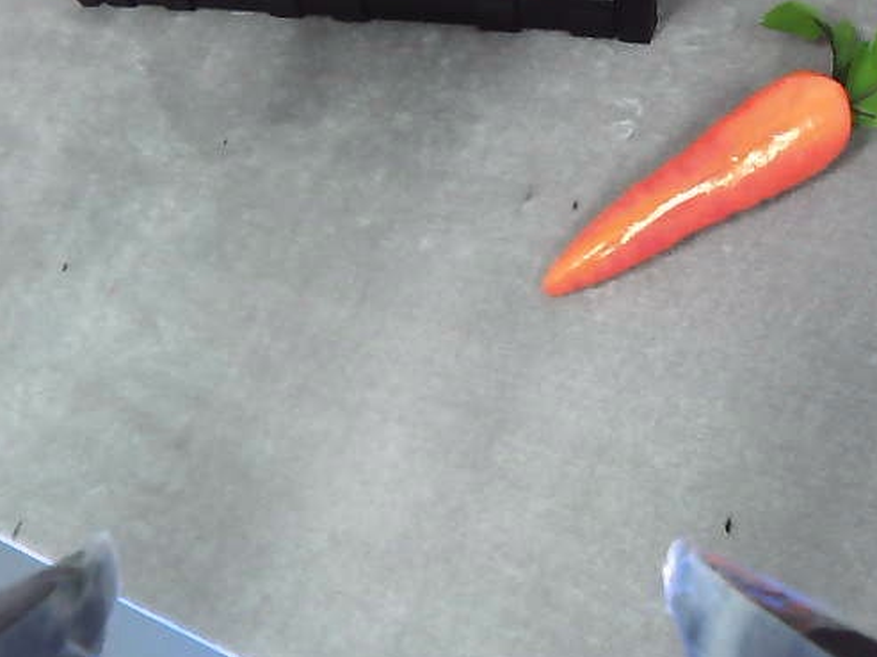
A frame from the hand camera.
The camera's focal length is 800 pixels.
Query: How far would the fingers have to move in a straight line to touch the carrot at pixel column 788, row 130? In millimeters, please. Number only.
Result: 286
